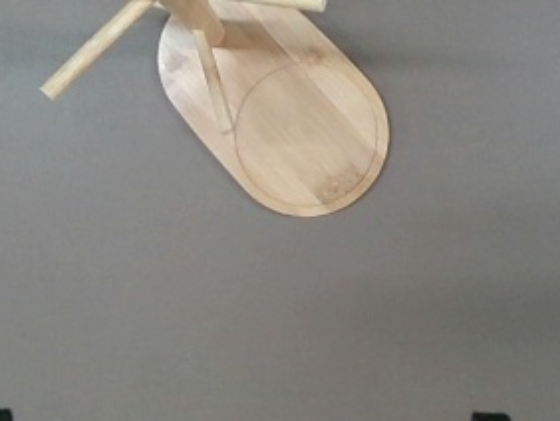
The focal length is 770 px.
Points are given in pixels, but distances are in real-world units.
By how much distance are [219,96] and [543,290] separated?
0.33 m

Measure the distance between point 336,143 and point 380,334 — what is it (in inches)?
6.65

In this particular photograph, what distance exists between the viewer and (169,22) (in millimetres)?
635

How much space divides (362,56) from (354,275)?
186mm

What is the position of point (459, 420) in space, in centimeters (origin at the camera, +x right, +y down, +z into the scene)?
(15.6, 18.1, 67.6)

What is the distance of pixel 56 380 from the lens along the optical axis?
67.7 centimetres

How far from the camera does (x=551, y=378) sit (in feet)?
2.20

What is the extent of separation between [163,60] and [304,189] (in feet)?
0.52

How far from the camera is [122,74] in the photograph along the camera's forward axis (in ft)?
2.13

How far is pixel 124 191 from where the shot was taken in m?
0.66

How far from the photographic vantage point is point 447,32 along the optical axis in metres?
0.64

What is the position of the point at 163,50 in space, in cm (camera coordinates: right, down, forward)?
(-9.7, -13.4, 63.6)

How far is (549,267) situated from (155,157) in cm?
34.9

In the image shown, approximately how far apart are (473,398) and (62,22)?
1.565ft

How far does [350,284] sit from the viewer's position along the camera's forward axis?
66.5cm

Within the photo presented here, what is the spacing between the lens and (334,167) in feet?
2.11

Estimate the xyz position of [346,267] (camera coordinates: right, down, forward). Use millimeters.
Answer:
(57, 48, 663)

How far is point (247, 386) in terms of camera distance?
2.216 feet
